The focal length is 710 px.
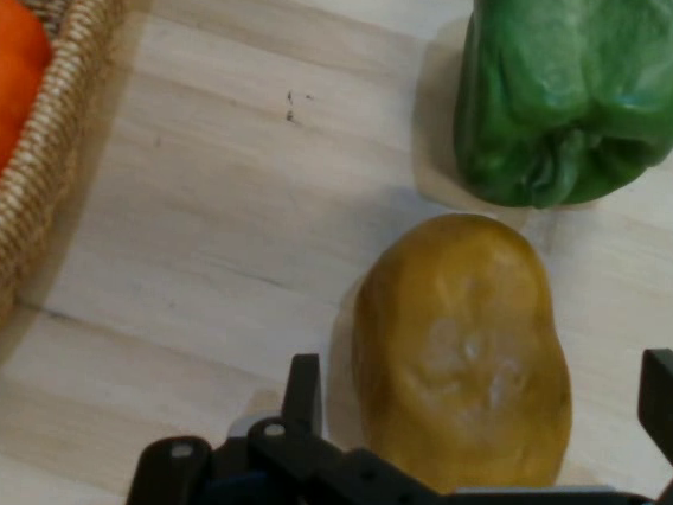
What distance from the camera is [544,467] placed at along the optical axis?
190 mm

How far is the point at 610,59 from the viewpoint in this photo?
0.210 metres

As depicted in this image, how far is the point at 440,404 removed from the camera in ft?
0.617

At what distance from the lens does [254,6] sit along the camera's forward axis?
0.923 feet

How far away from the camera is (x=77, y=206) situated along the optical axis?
0.254 m

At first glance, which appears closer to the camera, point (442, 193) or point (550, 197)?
point (550, 197)

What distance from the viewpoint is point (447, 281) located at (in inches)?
7.89

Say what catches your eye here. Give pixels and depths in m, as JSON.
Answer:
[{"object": "potato", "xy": [462, 351], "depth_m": 0.193}]

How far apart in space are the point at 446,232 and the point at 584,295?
0.235 ft

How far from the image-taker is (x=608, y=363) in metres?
0.246

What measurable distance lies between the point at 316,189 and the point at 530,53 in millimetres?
88

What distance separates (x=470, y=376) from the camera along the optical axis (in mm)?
190

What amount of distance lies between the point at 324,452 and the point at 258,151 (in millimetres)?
161

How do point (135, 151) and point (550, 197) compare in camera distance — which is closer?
point (550, 197)

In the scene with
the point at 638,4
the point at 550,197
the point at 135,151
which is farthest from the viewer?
the point at 135,151

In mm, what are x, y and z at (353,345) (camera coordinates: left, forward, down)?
(-6, 229, 30)

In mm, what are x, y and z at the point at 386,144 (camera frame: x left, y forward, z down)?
(-19, 266, -40)

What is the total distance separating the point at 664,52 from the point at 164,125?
0.169 m
